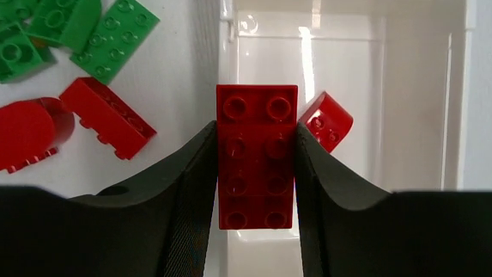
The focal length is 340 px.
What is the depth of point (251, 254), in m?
0.276
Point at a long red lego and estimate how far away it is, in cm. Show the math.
Location: (257, 115)
Opposite edges: (256, 86), (256, 228)
Size in the image = 228 - 86 = 142 px
Actual size: about 6.2 cm
Distance = focal length * actual size / size in the image = 340 * 6.2 / 142 = 14.8 cm
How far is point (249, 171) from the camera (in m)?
0.140
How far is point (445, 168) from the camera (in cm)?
21.2
